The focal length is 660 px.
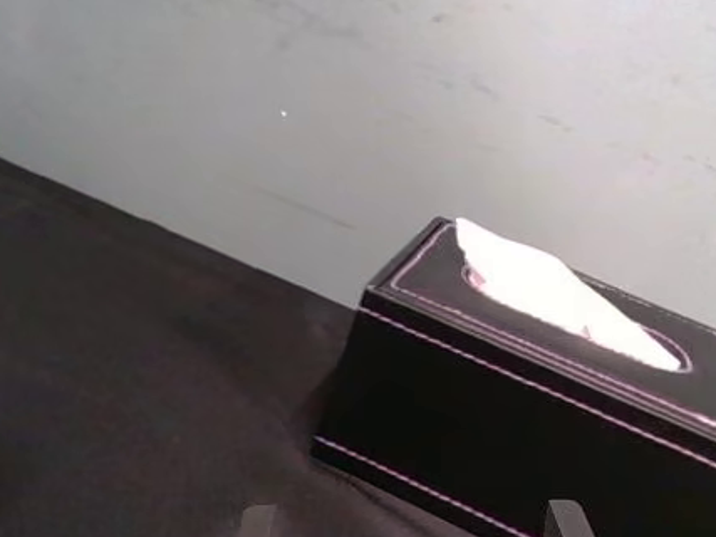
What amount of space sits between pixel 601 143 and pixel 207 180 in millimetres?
427

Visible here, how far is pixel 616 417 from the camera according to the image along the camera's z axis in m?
0.254

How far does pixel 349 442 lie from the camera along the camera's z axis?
0.304m

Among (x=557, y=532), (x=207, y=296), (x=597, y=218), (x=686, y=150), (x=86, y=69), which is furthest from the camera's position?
(x=86, y=69)

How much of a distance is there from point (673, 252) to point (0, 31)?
789 mm

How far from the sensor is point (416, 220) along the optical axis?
693 mm

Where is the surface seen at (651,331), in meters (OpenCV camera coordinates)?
(0.146, 0.031, 0.323)

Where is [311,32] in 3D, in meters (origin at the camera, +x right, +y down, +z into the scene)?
(-0.046, -0.233, 0.676)

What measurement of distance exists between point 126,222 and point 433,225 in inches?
9.31

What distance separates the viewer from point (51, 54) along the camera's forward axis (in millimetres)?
793

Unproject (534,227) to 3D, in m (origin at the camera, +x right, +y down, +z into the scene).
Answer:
(0.173, -0.040, 0.652)

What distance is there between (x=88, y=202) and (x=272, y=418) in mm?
254

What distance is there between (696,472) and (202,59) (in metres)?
0.639

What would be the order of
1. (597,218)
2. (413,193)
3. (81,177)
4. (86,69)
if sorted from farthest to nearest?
1. (81,177)
2. (86,69)
3. (413,193)
4. (597,218)

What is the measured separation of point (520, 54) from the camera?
61.2 centimetres

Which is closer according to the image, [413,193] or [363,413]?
[363,413]

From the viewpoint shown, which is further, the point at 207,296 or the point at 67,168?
the point at 67,168

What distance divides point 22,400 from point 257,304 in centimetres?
16.3

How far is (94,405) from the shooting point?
0.998 feet

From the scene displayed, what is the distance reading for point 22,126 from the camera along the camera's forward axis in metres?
0.842

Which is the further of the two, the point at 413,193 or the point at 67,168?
the point at 67,168

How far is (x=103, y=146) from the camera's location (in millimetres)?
808

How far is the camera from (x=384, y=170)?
69.0 cm
